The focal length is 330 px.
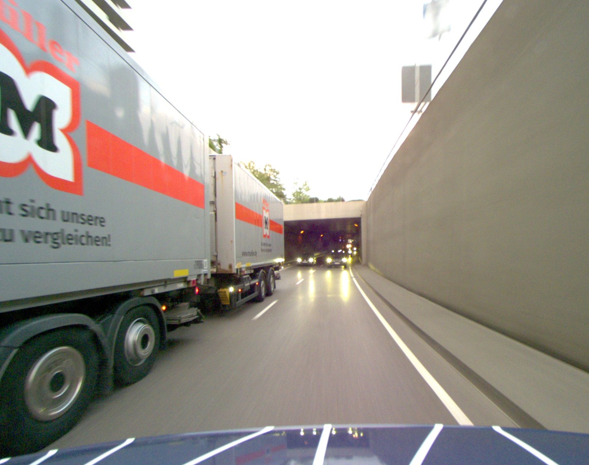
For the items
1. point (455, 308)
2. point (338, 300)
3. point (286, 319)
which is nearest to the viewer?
point (455, 308)

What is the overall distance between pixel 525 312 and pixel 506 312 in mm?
498

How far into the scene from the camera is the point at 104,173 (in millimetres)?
3799

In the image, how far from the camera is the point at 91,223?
3466 millimetres

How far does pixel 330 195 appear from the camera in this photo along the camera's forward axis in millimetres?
32506

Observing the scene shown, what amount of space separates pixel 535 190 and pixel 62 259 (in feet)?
16.9

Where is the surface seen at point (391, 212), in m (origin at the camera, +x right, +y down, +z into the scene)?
(4.50, -0.88, 14.66)

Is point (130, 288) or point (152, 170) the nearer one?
point (130, 288)

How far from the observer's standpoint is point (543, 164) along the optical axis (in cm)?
378

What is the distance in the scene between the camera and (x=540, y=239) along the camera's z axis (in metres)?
3.72

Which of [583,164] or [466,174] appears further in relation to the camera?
[466,174]

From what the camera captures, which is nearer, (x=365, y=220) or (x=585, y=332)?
(x=585, y=332)

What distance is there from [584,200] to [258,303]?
29.7 feet

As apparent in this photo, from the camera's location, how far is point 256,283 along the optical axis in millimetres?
10313

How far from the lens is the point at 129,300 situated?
161 inches

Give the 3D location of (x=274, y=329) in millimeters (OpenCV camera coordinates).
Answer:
(-413, 2236, 7465)

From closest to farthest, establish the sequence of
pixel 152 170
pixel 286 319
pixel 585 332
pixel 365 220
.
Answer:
pixel 585 332
pixel 152 170
pixel 286 319
pixel 365 220

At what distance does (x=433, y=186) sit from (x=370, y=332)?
4.06 m

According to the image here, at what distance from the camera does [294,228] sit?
4538 cm

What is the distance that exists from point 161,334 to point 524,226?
18.1ft

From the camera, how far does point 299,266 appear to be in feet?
112

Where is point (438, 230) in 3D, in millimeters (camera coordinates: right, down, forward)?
(3519, -50, 7628)

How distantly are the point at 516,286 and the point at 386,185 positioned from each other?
43.3ft
